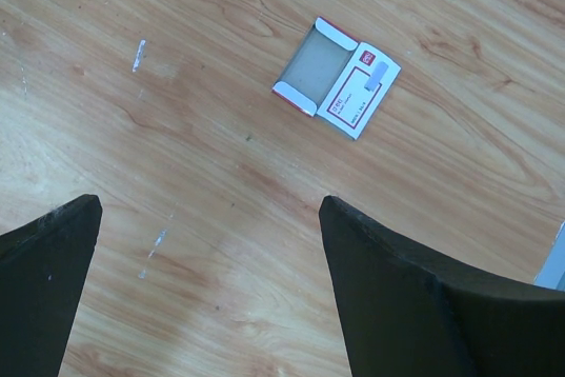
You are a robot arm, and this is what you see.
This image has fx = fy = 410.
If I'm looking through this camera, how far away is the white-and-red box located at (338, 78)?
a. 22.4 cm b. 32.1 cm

b. 32.1 cm

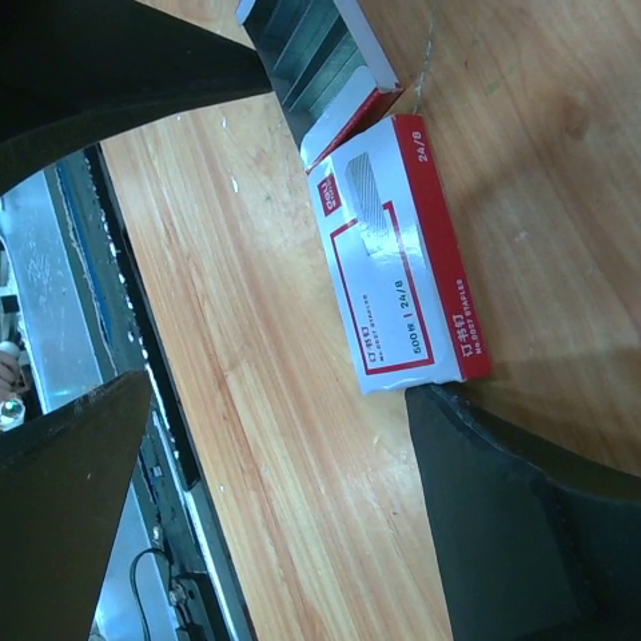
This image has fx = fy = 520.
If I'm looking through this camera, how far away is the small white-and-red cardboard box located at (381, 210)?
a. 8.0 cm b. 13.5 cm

b. 13.5 cm

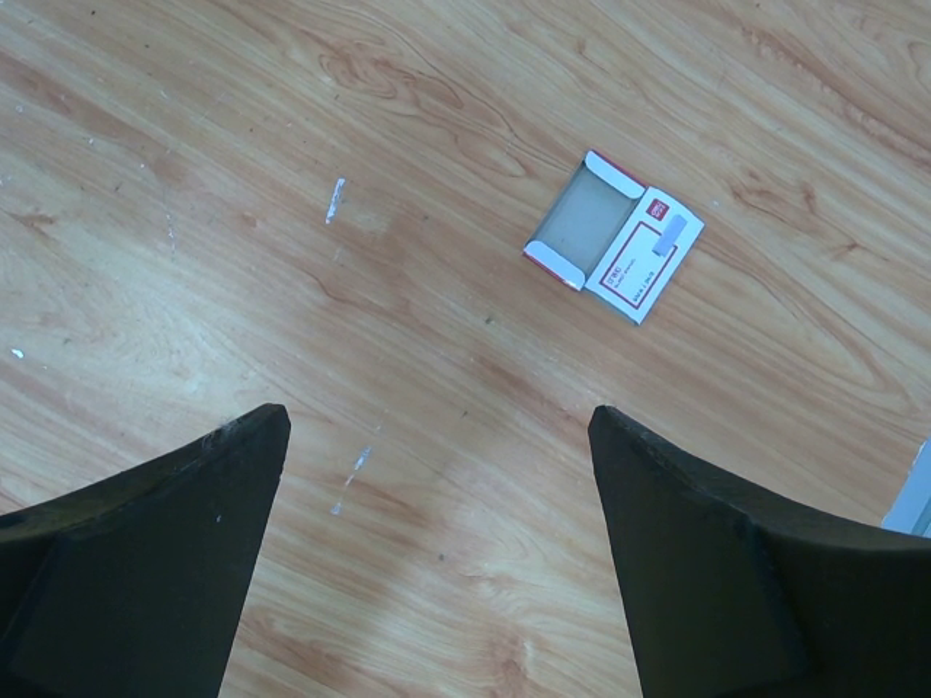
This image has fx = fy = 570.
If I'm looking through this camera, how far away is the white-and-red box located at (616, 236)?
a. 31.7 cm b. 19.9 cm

a. 31.7 cm

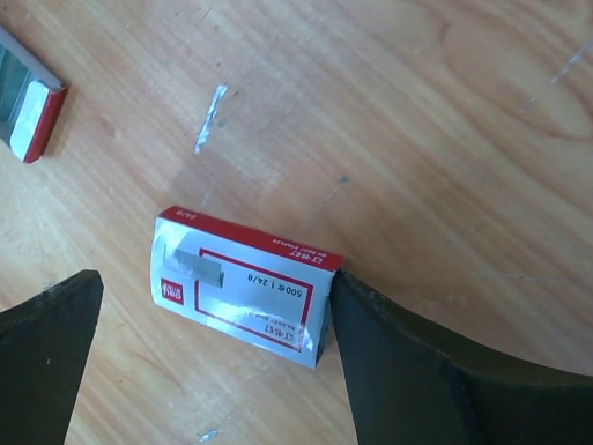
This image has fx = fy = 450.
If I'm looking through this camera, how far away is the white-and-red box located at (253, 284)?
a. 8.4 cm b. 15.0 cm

b. 15.0 cm

